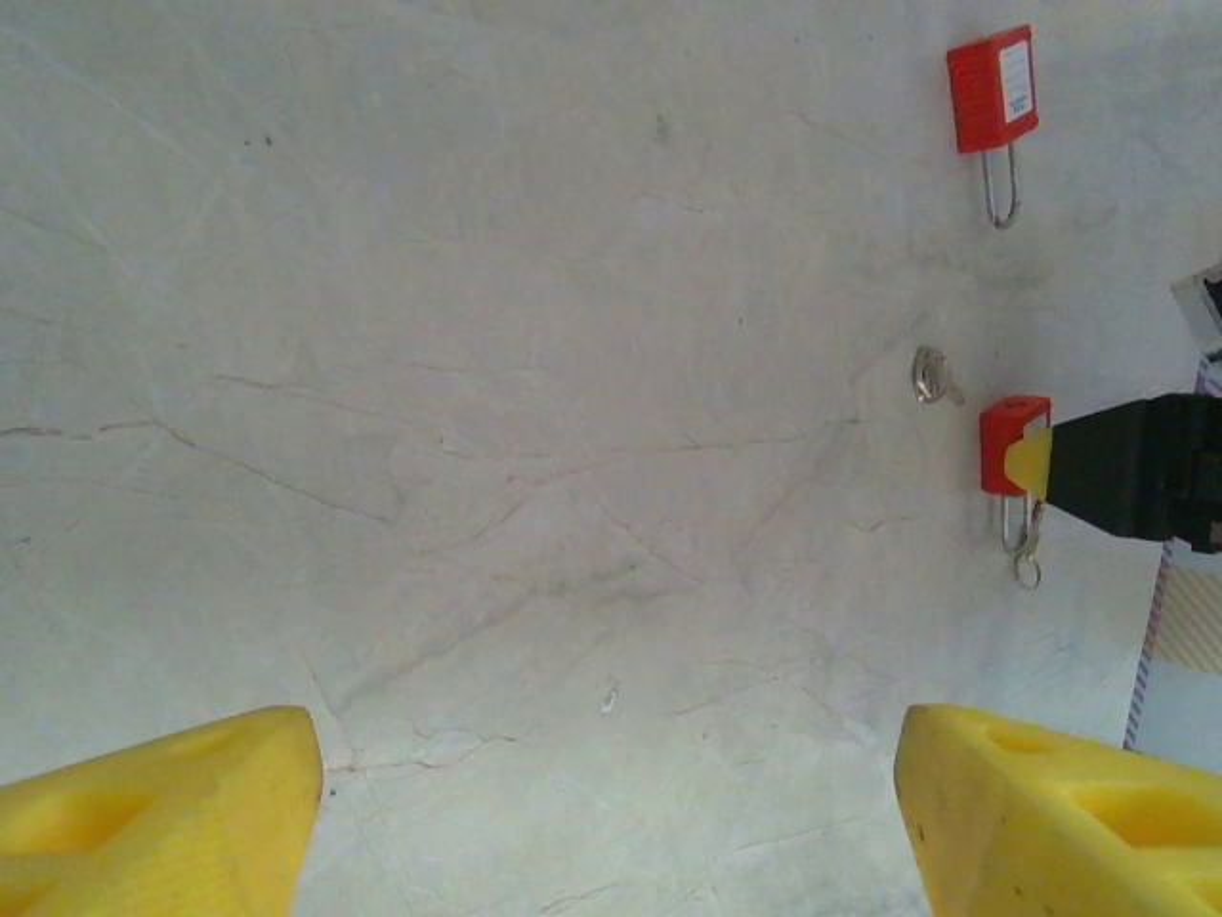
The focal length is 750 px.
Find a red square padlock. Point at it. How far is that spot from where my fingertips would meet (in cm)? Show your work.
Where the fingertips would meet: pixel (606, 745), depth ~ 9.3 cm
Red square padlock: pixel (990, 67), depth ~ 32.1 cm
Forward = object depth - fingertip depth = 32.1 - 9.3 = 22.8 cm
Right of the fingertips ~ 16.8 cm
Down from the fingertips ~ -20.5 cm
Distance = sqrt(forward**2 + right**2 + down**2) = sqrt(22.8**2 + 16.8**2 + (-20.5)**2) = 35.0 cm
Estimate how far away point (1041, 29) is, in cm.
38.0
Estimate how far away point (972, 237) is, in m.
0.364
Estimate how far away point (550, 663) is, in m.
0.237
